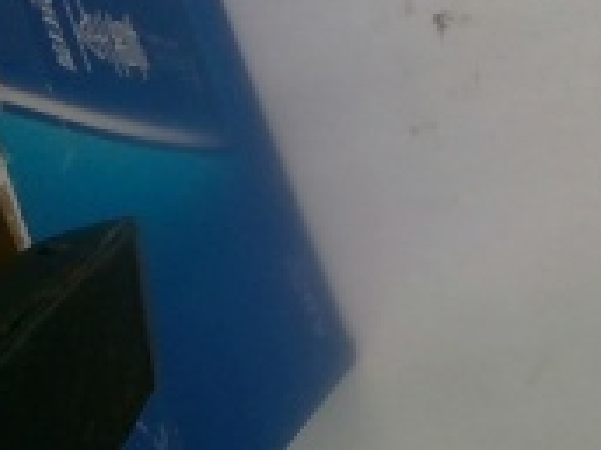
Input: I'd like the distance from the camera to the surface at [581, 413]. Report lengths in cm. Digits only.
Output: 29.0
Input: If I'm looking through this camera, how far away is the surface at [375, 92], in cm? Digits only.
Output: 29.7
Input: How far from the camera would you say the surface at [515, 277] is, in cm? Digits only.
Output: 29.1
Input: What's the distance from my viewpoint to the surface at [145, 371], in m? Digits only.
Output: 0.102
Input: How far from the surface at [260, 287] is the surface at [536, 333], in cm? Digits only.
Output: 11.5
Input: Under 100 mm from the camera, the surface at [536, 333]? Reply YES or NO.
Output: NO
